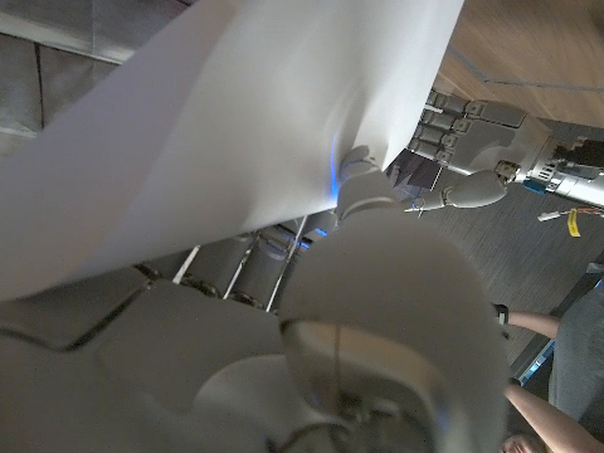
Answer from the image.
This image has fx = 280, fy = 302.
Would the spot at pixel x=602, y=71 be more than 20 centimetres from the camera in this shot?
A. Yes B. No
A. Yes
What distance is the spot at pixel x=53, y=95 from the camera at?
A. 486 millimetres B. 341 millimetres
A. 486 millimetres
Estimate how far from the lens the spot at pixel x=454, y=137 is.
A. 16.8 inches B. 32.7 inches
A. 16.8 inches
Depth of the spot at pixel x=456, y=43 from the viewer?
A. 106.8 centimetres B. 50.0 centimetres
B. 50.0 centimetres
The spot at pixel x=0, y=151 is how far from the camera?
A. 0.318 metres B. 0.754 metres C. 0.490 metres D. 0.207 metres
C. 0.490 metres
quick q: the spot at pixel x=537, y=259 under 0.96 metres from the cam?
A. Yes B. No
B. No
